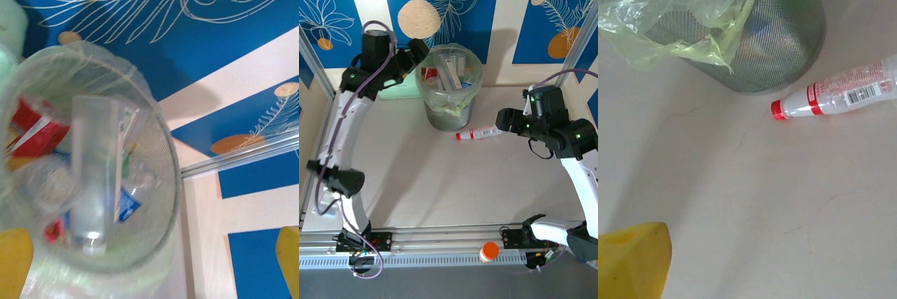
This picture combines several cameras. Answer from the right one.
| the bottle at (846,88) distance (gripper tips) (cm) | 35 |
